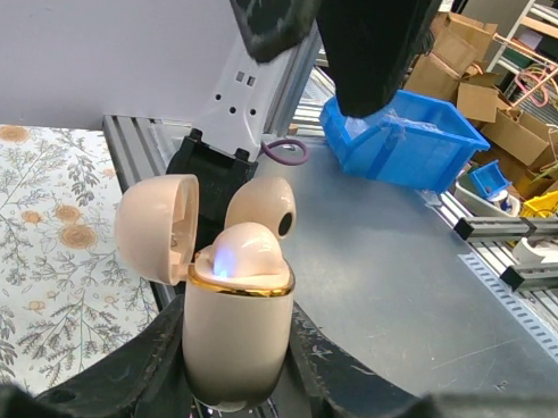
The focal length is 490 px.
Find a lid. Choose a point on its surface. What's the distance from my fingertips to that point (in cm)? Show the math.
Where the fingertips would meet: pixel (233, 307), depth ~ 14.9 cm
Lid: pixel (156, 217), depth ~ 10.5 cm
Ahead = object depth - fingertip depth = 10.5 - 14.9 = -4.4 cm
Right of the fingertips ~ -1.6 cm
Down from the fingertips ~ -2.5 cm
Straight-line distance = sqrt(ahead**2 + right**2 + down**2) = sqrt((-4.4)**2 + (-1.6)**2 + (-2.5)**2) = 5.3 cm
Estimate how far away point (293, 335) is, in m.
0.11
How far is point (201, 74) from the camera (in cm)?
77.1
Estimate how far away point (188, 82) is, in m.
0.77
